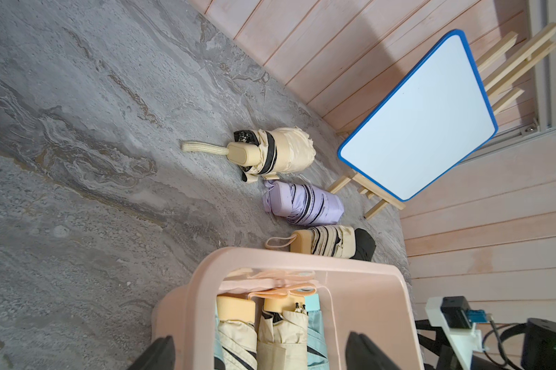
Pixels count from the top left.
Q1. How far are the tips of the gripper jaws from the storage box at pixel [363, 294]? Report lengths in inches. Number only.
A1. 10.3

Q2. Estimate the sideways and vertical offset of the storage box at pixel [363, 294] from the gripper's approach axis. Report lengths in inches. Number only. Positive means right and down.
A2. 5.4, 5.7

